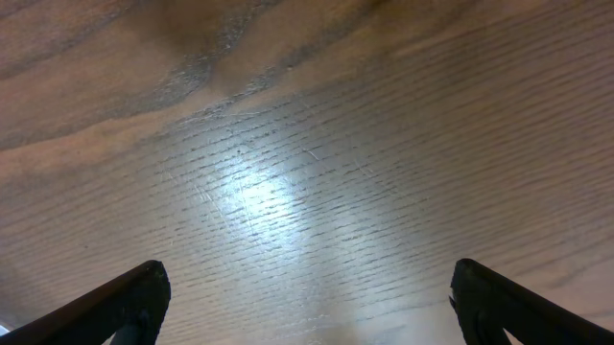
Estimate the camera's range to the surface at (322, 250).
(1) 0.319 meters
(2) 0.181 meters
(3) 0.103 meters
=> (2)
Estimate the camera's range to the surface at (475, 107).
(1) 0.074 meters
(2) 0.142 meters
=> (2)
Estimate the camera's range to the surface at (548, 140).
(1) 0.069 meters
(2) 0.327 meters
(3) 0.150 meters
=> (3)
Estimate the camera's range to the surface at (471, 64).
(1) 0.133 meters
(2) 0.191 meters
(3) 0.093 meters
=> (1)
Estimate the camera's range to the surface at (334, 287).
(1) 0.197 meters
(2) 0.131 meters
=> (1)
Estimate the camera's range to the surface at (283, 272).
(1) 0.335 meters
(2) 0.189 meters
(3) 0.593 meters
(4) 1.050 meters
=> (2)
